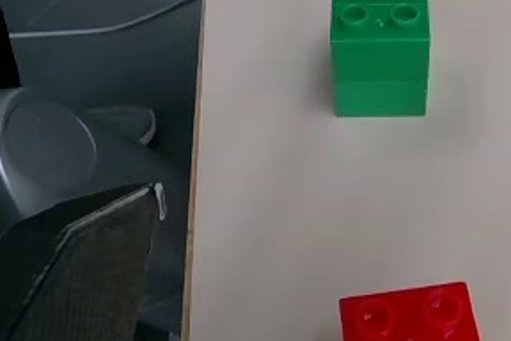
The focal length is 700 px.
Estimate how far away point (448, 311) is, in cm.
16.2
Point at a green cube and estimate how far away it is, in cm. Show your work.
Position in the image: (378, 27)
Opposite edges: (330, 43), (428, 43)
Size in the image = 428 - 330 = 98 px
Actual size ≈ 2.9 cm
Distance from the camera = focal length * actual size / size in the image = 700 * 2.9 / 98 = 20.7 cm
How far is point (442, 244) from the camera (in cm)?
21.6
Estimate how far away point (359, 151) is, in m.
0.238
